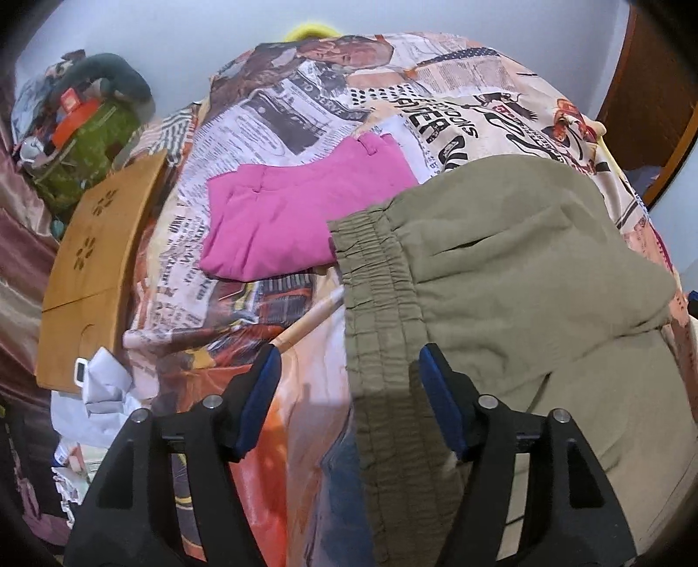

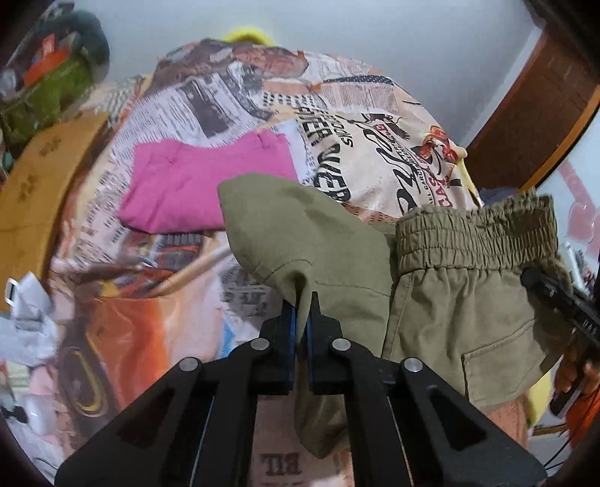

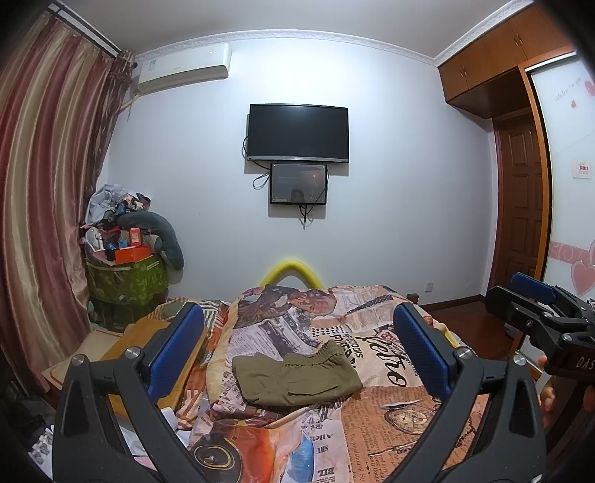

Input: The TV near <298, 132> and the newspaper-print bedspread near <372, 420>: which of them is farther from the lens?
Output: TV
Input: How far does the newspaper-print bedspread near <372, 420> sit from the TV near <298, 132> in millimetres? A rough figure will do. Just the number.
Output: 1637
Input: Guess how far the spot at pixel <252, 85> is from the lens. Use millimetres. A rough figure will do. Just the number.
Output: 1484
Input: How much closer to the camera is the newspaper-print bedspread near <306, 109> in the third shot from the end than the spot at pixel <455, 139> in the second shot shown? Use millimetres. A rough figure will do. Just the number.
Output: 1406
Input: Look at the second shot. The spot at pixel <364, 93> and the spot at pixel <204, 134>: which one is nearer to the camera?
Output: spot at pixel <204, 134>
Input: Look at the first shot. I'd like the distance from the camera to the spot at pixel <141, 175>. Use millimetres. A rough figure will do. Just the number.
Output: 412
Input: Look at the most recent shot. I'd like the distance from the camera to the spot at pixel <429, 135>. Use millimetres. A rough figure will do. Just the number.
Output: 1640
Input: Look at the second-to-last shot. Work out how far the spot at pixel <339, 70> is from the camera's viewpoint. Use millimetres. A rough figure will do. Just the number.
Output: 489
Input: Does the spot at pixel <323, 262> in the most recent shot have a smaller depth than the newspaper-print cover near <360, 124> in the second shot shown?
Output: no
